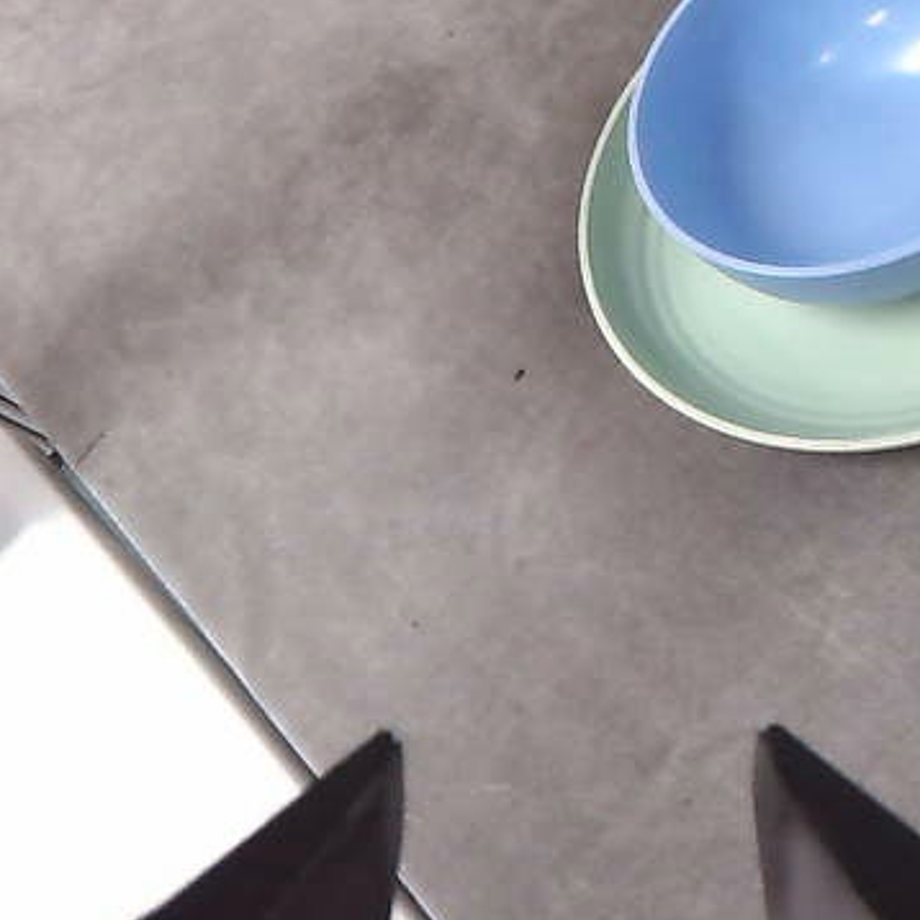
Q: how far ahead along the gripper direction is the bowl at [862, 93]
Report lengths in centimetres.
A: 31.1 cm.
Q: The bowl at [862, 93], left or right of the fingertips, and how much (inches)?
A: 3.8 in to the right.
